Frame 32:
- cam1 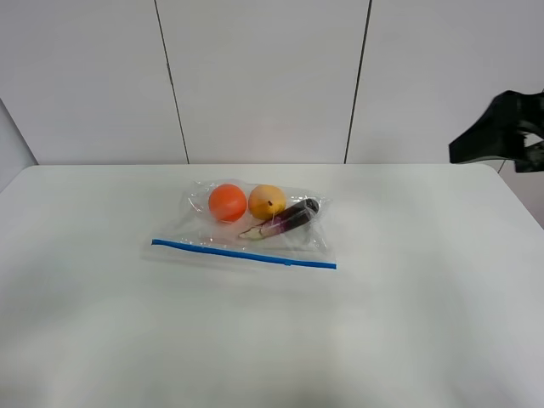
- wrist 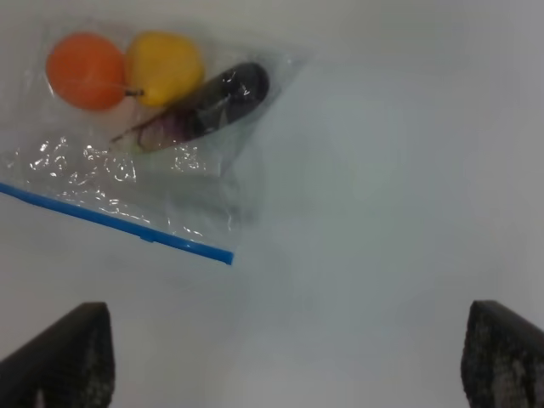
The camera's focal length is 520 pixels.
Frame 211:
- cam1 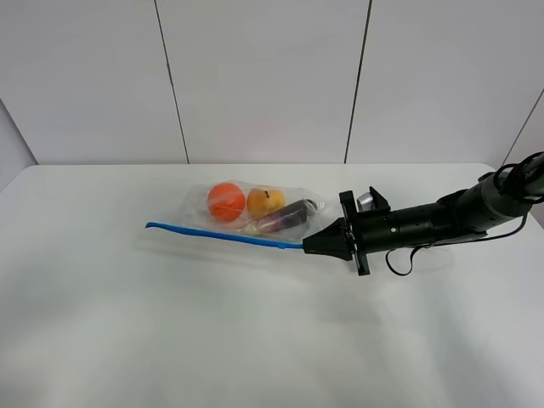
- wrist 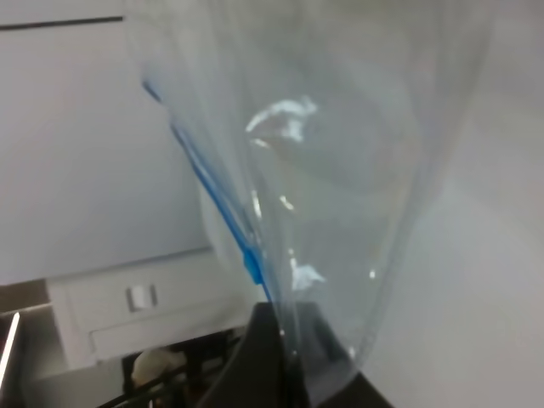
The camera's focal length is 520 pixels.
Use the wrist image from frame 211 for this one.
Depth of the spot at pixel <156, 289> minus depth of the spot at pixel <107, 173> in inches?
22.5 inches

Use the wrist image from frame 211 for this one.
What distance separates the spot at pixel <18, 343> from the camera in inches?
170.9 inches

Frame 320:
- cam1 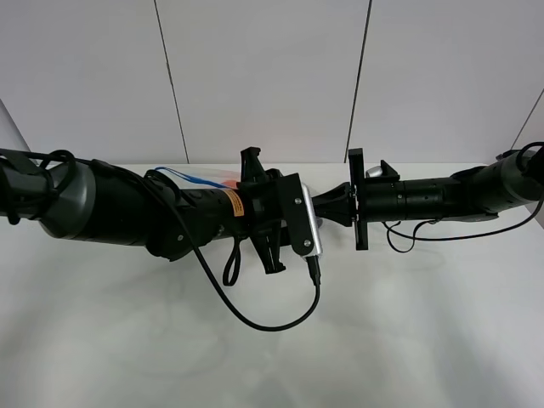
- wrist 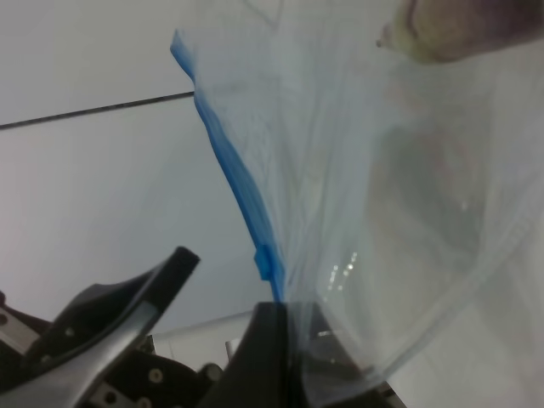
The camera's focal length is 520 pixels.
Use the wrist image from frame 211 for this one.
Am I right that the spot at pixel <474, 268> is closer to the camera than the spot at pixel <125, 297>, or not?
yes

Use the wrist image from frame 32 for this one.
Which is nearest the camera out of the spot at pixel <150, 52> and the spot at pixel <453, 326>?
the spot at pixel <453, 326>

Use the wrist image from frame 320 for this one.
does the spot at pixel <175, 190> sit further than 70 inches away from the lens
no

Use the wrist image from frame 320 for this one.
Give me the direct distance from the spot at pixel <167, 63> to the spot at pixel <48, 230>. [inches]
12.5 inches

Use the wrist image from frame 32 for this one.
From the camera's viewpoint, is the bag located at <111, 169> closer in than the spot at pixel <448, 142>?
no

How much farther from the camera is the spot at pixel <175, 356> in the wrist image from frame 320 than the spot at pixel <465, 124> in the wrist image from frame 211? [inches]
46.8 inches

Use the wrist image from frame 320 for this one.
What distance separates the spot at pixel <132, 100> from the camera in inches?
30.1 inches

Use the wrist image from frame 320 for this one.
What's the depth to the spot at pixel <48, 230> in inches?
31.9 inches

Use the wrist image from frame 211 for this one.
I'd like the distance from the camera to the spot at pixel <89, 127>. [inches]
29.2 inches

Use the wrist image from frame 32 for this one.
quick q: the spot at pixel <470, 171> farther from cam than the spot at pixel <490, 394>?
yes

